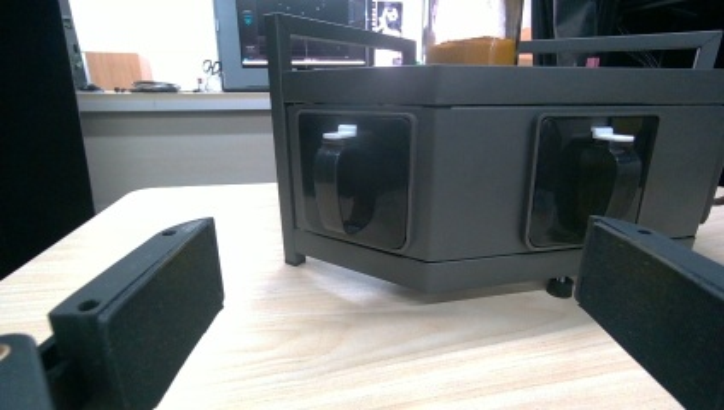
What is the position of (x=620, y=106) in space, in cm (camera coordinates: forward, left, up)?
(20.8, -14.6, 5.6)

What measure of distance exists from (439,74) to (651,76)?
128mm

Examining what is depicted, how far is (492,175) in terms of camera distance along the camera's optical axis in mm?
204

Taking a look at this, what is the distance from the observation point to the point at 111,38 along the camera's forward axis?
10.542 ft

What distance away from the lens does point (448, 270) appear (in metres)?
0.21

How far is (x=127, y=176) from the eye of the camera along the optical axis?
148.4 centimetres

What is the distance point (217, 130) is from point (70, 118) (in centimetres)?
54.2

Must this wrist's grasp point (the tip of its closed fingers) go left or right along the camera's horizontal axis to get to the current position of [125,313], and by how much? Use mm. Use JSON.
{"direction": "left", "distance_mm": 48}

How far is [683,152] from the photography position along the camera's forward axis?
229 millimetres

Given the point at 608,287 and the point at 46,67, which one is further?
the point at 46,67

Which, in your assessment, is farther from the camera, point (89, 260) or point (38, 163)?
point (38, 163)

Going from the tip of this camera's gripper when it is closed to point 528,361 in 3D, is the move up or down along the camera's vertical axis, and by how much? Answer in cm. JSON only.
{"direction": "down", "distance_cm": 6.7}

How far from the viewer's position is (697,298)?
0.07 meters

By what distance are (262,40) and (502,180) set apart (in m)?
1.85

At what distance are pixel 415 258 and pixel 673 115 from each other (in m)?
0.17

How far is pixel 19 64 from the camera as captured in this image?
99.9 cm

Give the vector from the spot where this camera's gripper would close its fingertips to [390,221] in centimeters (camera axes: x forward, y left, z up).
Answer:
(9.9, -0.7, -0.1)

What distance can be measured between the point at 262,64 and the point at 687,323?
6.448 feet

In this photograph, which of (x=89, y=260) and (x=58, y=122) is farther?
(x=58, y=122)

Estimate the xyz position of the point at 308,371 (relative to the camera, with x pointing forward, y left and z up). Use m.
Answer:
(0.168, 0.024, -0.075)

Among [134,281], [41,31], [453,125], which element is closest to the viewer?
[134,281]

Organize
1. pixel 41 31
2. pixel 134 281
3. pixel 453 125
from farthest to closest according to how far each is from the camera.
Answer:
1. pixel 41 31
2. pixel 453 125
3. pixel 134 281

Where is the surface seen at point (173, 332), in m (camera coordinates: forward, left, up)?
(0.074, 0.038, -0.025)

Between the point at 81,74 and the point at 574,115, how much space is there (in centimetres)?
393.5

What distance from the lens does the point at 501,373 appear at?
16.7 centimetres

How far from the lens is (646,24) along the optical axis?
1.31 metres

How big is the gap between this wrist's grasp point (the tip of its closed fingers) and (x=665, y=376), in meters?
0.07
